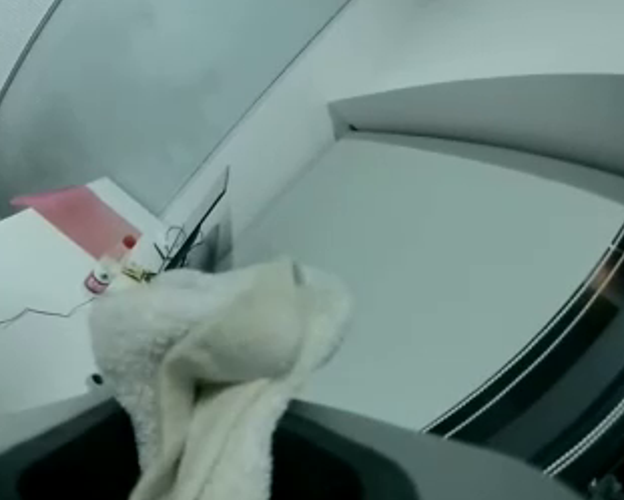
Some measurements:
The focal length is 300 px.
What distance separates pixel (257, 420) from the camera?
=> About 0.086 meters
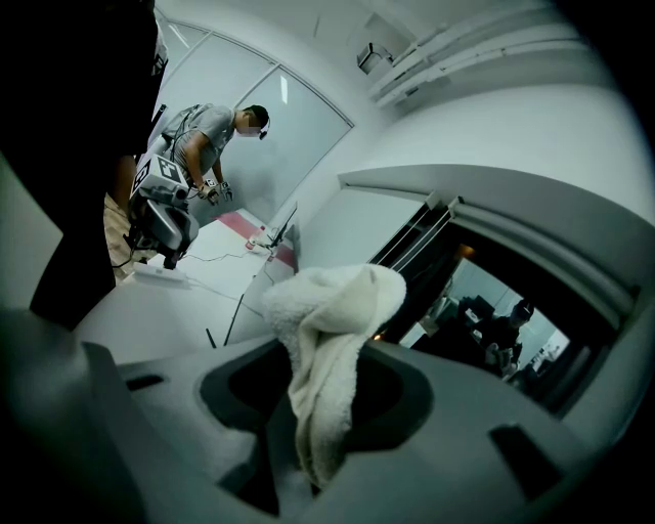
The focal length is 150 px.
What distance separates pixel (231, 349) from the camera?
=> About 0.069 meters
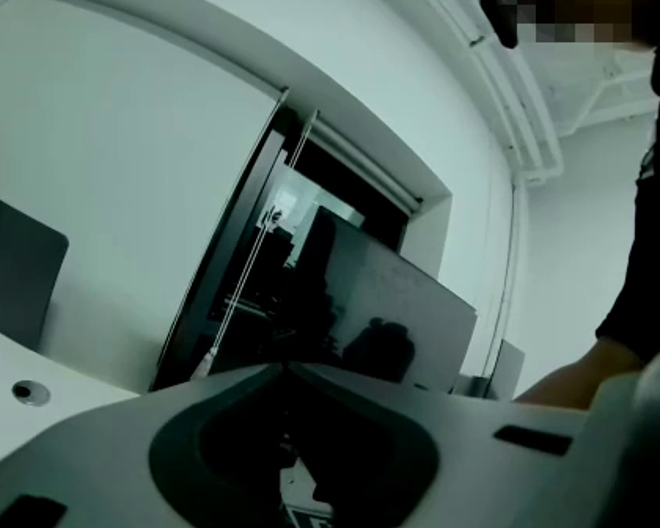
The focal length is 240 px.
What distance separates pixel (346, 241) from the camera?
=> About 0.380 meters
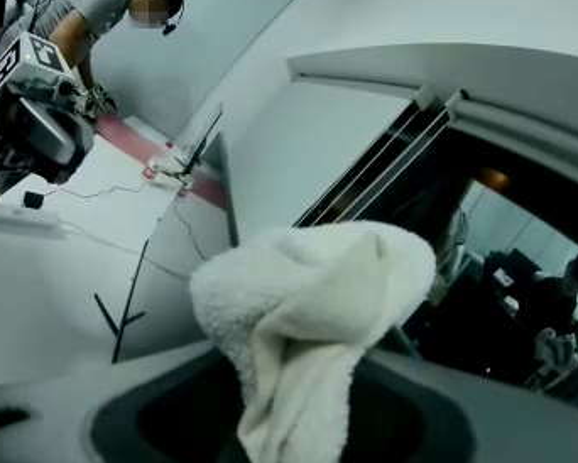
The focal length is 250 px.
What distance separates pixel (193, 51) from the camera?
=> About 1.458 meters
